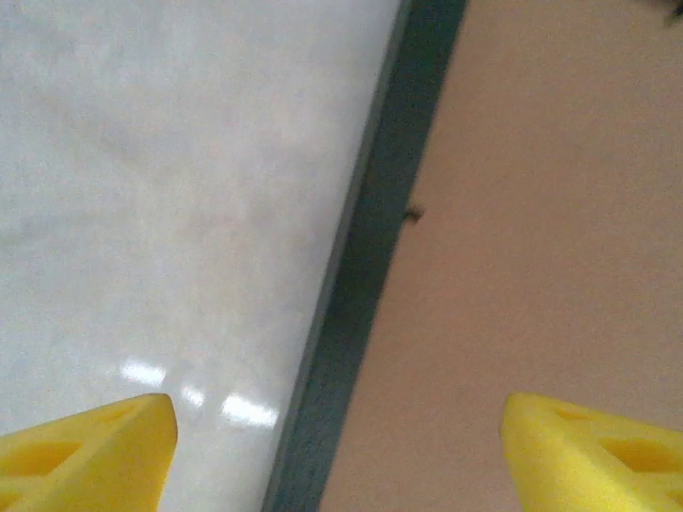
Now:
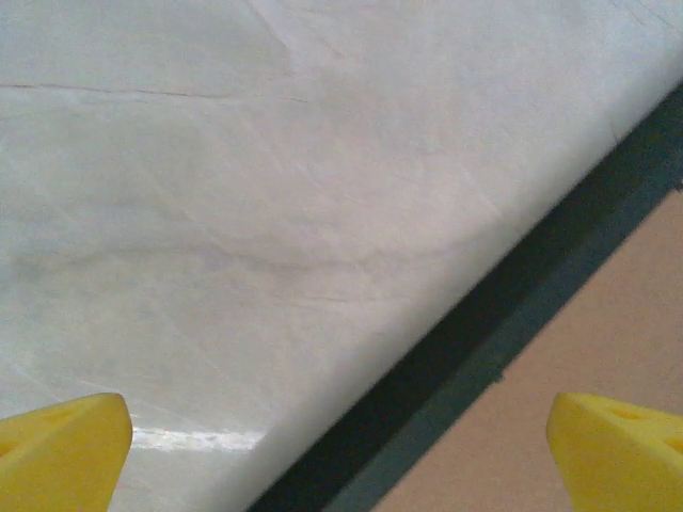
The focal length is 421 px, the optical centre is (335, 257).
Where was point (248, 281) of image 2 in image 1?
[546, 227]
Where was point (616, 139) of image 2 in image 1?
out of view
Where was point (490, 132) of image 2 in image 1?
out of view
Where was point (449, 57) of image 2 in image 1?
out of view
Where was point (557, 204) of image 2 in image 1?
out of view
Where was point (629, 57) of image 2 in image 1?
out of view
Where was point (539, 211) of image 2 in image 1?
out of view
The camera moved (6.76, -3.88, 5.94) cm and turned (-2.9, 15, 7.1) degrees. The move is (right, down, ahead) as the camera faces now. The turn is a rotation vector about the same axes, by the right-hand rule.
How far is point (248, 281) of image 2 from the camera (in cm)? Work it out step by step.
In image 1: (546, 227)
Lens distortion: small
Corrected for the turn = (546, 227) rotated by (2.9, -15, -7.1) degrees = (417, 192)
Parallax in x = 417 − 248 = 169 px
Pixels from centre = 417 − 335 = 82 px
Depth = (focal length × move right − pixels from centre × move ahead) / parallax = (421 × 6.76 − 82 × 5.94) / 169 = (2845.96 − 487.08) / 169 = 2358.88 / 169 = 14.0 cm
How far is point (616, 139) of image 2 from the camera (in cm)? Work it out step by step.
In image 1: out of view, so can't triangulate
Depth by eye ≈ 19.4 cm
